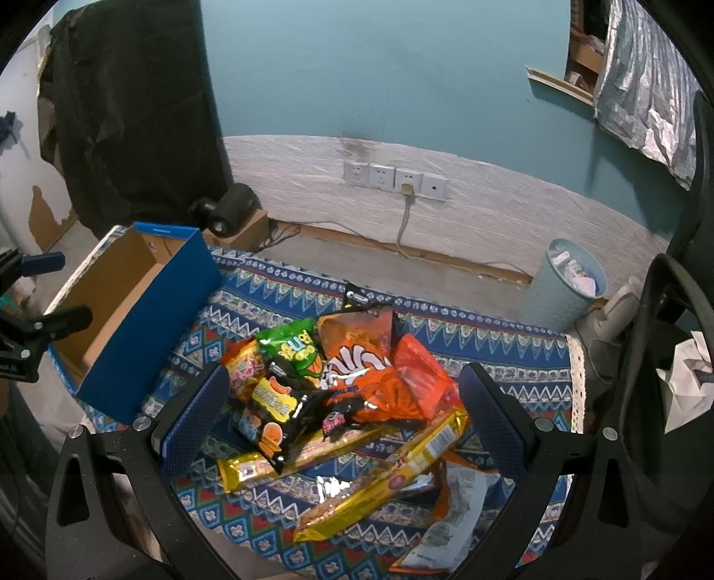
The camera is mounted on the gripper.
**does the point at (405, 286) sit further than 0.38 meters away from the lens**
Yes.

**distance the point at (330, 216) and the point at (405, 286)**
0.387 meters or so.

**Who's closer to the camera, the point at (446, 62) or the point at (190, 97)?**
The point at (446, 62) is closer.

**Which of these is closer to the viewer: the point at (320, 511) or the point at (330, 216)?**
The point at (320, 511) is closer to the camera.

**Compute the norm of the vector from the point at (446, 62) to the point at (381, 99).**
About 0.221 meters.

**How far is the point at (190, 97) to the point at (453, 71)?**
Roughly 0.827 meters.

